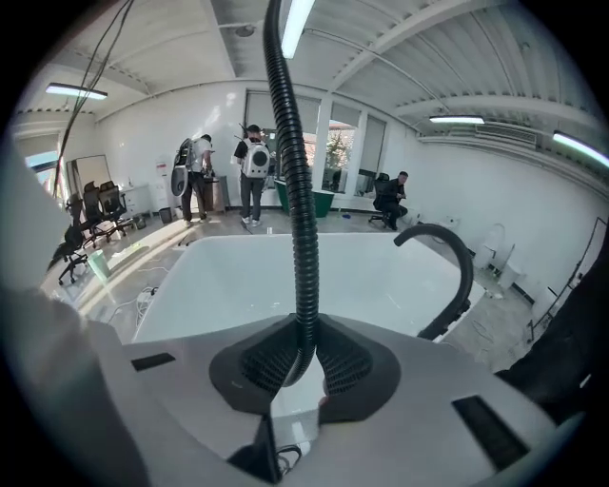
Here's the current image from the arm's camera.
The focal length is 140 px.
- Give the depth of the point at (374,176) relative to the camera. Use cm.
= 362.8
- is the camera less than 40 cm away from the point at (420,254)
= No.
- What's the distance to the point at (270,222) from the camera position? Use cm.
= 255.3
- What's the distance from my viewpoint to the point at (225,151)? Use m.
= 2.372
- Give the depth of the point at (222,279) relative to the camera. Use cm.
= 64.2
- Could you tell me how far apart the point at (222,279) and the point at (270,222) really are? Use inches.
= 79.5
